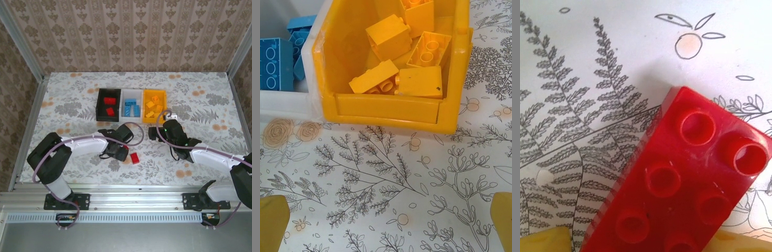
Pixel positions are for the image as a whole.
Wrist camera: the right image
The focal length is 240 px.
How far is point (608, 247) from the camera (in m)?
0.076
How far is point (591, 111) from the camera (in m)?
0.082
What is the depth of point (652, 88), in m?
0.080
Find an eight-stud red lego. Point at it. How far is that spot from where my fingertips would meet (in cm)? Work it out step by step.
Where the fingertips would meet: at (633, 235), depth ≈ 9.4 cm
Eight-stud red lego: at (675, 203), depth ≈ 7.1 cm
Ahead = object depth - fingertip depth = 7.1 - 9.4 = -2.3 cm
Right of the fingertips ≈ 1.2 cm
Down from the fingertips ≈ -1.8 cm
Distance = sqrt(ahead^2 + right^2 + down^2) = sqrt((-2.3)^2 + 1.2^2 + (-1.8)^2) = 3.2 cm
